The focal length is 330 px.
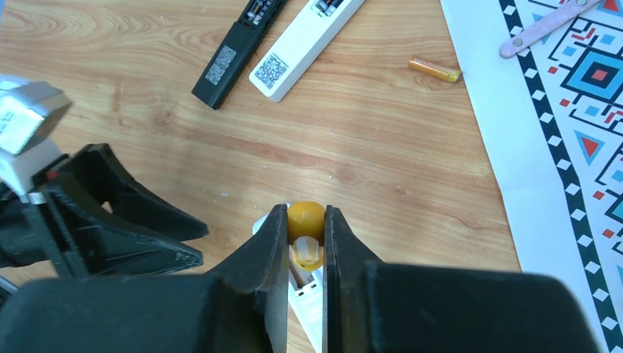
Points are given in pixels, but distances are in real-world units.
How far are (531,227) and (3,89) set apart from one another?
1.230ft

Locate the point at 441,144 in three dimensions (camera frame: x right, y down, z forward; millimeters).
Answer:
(107, -27, 274)

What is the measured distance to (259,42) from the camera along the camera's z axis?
13.45 inches

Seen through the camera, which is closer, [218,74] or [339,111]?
[339,111]

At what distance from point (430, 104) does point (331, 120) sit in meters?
0.087

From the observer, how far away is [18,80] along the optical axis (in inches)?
8.49

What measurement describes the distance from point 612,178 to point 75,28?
62.9 cm

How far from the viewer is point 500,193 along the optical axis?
0.256 m

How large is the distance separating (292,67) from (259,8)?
0.086 meters

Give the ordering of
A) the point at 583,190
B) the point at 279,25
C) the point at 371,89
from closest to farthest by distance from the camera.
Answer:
1. the point at 583,190
2. the point at 371,89
3. the point at 279,25

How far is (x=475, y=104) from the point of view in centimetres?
26.5

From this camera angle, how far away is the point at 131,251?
0.251 metres

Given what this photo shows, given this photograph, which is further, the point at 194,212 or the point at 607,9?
the point at 194,212

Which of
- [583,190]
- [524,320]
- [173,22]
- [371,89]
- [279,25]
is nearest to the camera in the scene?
[524,320]

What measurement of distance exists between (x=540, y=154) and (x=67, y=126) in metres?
0.546

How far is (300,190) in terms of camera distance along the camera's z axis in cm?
31.4

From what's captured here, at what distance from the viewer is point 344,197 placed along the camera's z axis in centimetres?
29.8

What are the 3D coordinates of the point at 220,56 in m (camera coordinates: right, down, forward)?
(-0.096, -0.126, 0.345)

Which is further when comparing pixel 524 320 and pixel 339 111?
pixel 339 111

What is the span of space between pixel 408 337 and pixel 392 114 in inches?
10.87

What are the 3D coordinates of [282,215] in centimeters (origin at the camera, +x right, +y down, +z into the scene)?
(-1.1, 1.5, 12.9)

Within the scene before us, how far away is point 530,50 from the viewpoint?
256 millimetres

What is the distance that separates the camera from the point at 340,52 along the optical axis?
0.314m
